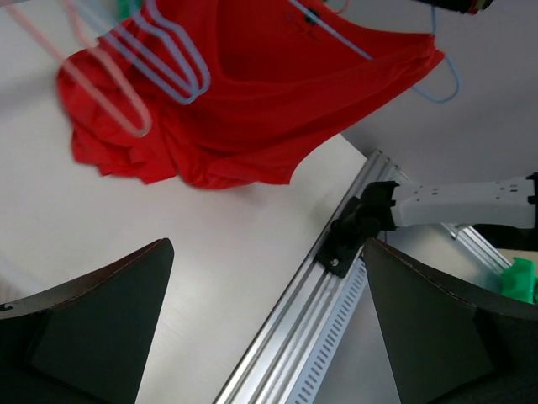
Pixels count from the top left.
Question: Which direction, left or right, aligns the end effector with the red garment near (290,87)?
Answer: Right, judging by the image.

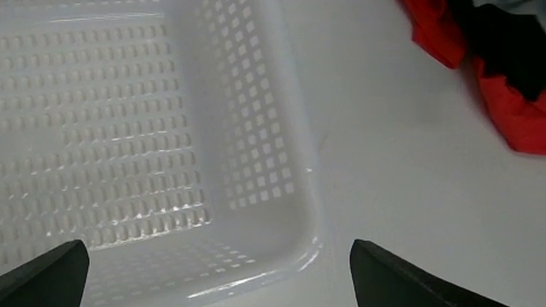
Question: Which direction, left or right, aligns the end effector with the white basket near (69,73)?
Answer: Left, judging by the image.

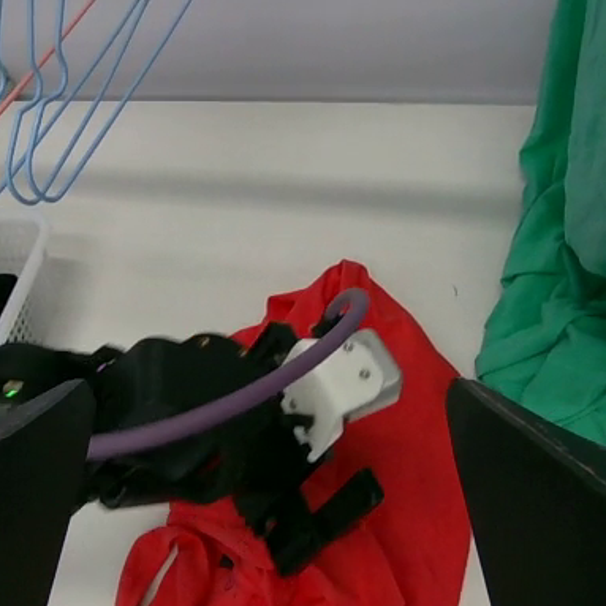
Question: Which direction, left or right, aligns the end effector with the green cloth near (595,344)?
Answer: Right, judging by the image.

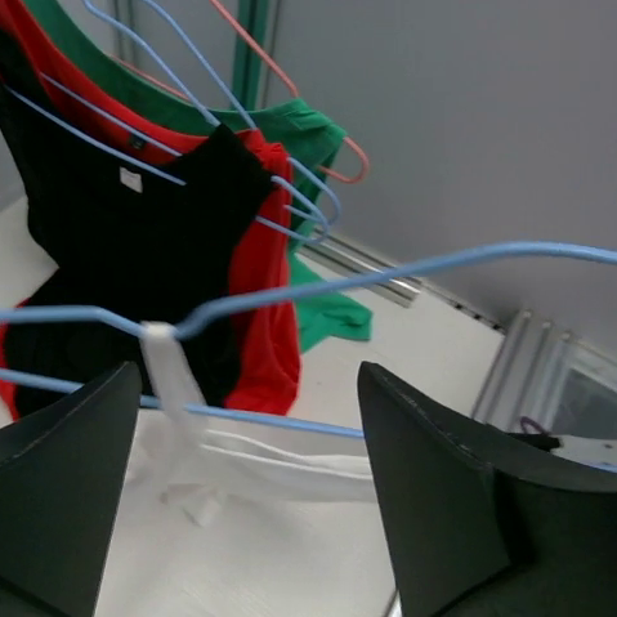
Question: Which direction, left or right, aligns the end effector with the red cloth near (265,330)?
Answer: Right, judging by the image.

